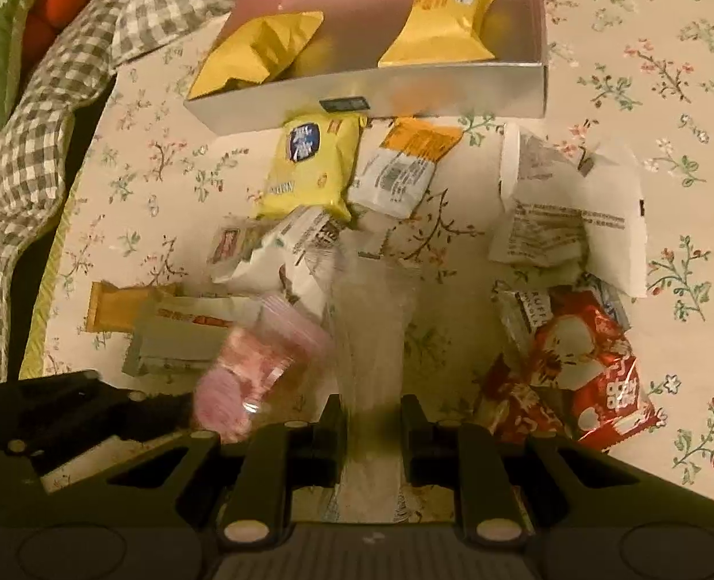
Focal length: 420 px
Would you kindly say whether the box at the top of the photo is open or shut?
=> The box is open, and packets can be seen inside it.
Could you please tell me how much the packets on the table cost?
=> I'm sorry, but the photo doesn't show how much the packets cost.
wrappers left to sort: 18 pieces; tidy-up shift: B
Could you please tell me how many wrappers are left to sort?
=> There are 18 pieces left to sort.
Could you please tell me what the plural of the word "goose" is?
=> The plural of "goose" is "geese".
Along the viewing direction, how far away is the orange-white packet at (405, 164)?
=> around 23.5 cm
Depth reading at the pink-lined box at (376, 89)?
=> around 23.6 cm
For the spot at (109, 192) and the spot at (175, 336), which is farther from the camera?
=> the spot at (109, 192)
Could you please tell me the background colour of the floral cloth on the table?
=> The background of the floral cloth is cream.
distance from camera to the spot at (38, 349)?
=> around 32.7 cm
